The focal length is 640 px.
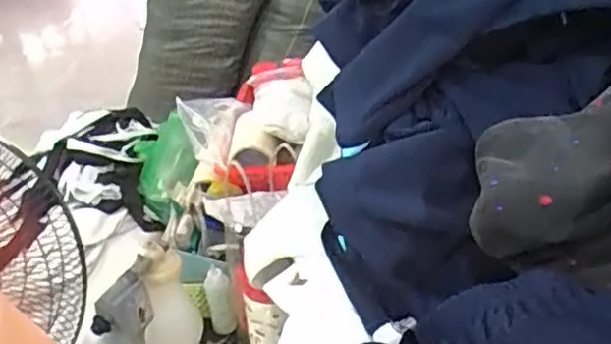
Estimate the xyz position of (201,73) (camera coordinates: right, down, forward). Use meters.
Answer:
(-0.398, -0.379, 2.444)

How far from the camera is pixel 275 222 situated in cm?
66.2

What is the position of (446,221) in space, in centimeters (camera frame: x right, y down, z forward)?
(10.7, 3.8, 48.2)

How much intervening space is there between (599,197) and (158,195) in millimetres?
1263

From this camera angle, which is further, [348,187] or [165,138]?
[165,138]

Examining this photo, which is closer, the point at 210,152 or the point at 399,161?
the point at 399,161

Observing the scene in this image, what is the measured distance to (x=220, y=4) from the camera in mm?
2409

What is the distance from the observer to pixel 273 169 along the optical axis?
119.2 centimetres

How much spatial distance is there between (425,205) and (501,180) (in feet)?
0.41

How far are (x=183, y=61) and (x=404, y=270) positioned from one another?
2096 millimetres

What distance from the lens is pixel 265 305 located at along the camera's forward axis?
956mm

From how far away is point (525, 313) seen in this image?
11.52 inches

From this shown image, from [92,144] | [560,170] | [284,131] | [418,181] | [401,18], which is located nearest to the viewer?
[560,170]

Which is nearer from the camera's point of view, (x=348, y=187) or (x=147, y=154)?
(x=348, y=187)

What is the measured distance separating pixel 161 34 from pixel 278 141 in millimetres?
1372

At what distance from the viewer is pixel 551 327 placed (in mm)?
281

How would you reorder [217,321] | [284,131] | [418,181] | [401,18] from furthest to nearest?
[284,131]
[217,321]
[401,18]
[418,181]

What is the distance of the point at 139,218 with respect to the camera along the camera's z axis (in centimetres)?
155.5

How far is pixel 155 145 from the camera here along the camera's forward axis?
1.63 m

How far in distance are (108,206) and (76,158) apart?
143 mm

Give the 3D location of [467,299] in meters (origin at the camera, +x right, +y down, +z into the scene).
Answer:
(0.080, 0.063, 0.314)

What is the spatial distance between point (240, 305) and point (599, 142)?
0.73 meters

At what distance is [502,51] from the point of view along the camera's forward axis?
521 mm
